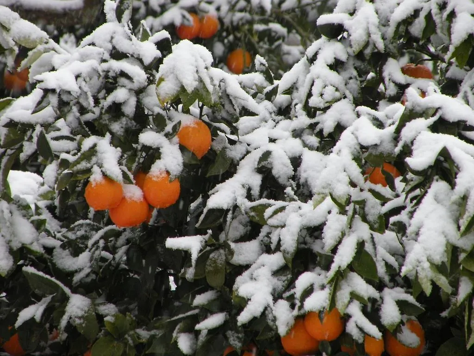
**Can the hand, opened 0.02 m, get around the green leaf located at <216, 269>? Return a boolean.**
false

